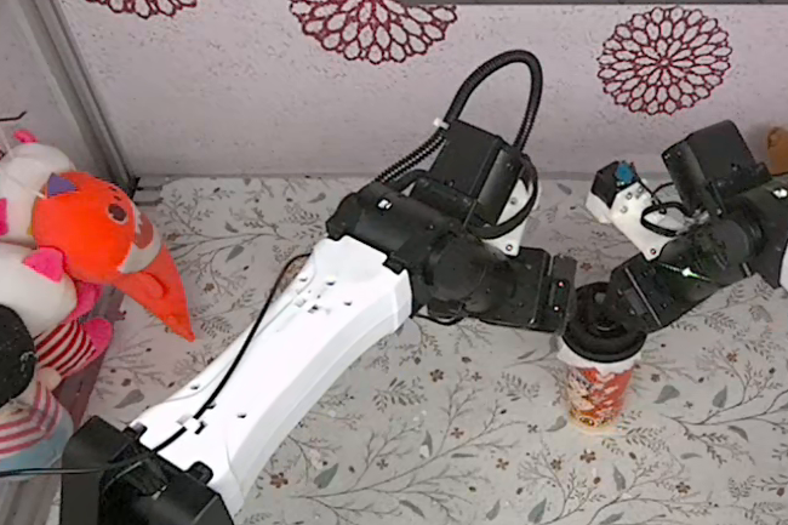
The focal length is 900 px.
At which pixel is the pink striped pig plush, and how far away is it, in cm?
(81, 342), 96.9 cm
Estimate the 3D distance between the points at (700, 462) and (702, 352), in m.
0.14
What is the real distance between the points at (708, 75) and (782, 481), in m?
0.52
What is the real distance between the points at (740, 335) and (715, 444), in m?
0.16
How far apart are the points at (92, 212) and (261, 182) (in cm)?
34.6
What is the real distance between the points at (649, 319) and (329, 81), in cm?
59.2
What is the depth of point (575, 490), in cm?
95.1
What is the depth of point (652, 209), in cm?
78.2
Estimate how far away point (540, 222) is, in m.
1.20
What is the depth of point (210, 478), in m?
0.47
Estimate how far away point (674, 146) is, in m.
0.72
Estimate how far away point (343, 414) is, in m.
1.01
